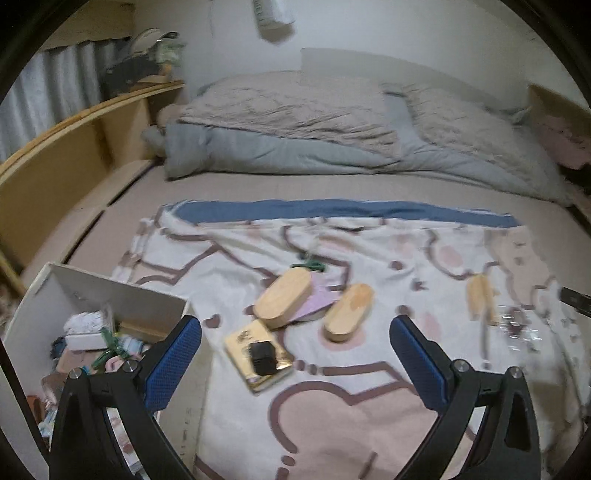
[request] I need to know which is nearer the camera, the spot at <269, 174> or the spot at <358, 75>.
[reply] the spot at <269, 174>
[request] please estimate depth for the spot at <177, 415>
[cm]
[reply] 13.5cm
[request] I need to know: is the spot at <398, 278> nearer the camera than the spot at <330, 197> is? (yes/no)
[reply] yes
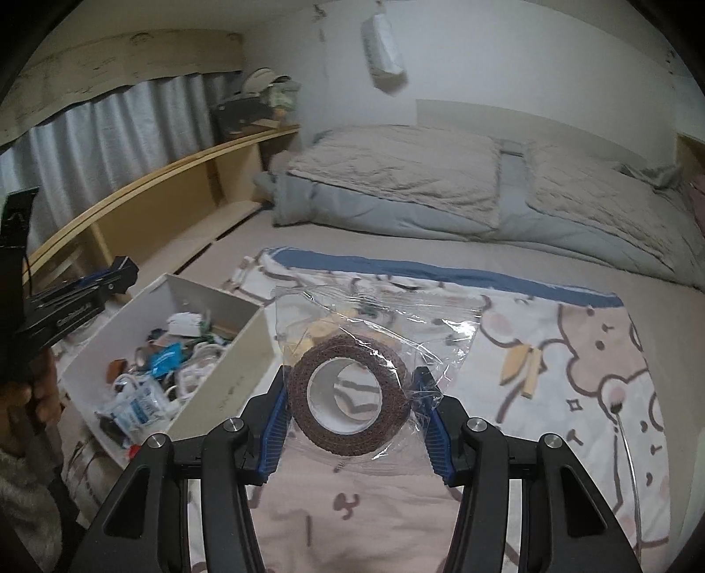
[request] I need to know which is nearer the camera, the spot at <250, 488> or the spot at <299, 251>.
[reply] the spot at <250, 488>
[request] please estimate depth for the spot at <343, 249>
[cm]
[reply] 73.9cm
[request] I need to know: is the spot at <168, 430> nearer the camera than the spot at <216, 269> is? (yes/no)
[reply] yes
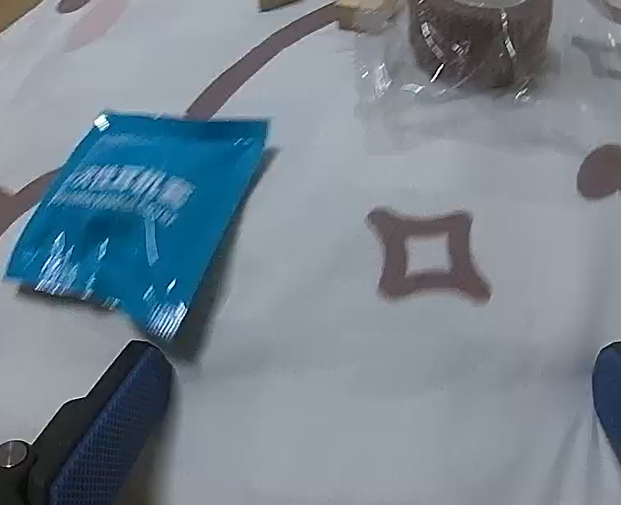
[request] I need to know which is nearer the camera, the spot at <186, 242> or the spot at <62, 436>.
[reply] the spot at <62, 436>
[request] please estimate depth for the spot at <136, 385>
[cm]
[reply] 9.7cm
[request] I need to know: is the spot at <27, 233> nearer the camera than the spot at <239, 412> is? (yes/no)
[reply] no
